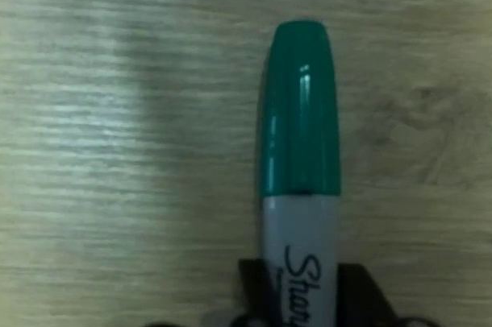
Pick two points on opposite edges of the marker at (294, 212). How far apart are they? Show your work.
True size ≈ 2.0 cm
Opposite edges: (263, 212), (336, 212)
Size in the image = 336 − 263 = 73 px
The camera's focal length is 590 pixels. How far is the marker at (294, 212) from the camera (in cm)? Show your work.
Distance = focal length × true size ÷ size in the image = 590 × 2.0 ÷ 73 = 16.2 cm
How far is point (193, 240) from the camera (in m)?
0.18
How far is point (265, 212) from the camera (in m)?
0.17
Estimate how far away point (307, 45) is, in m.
0.17
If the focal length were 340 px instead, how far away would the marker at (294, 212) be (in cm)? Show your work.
Distance = focal length × true size ÷ size in the image = 340 × 2.0 ÷ 73 = 9.3 cm
